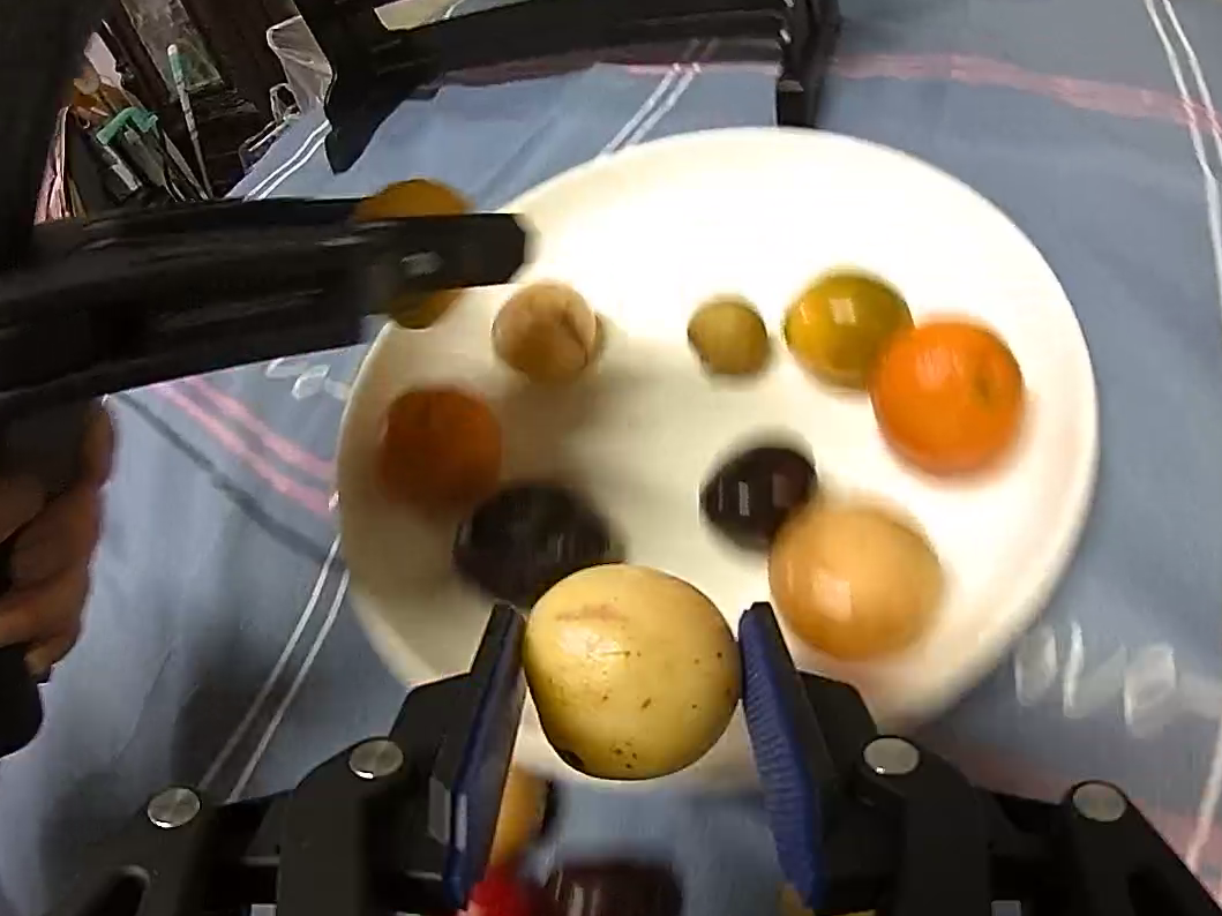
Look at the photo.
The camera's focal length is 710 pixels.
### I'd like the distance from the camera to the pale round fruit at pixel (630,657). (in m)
It's about 0.112m away.

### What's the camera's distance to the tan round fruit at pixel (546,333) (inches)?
About 10.0in from the camera.

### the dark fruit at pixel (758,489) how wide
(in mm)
Close to 31mm.

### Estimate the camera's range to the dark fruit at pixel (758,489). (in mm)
About 193mm.

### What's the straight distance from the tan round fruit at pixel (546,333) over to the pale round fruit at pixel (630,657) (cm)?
About 16.3cm.

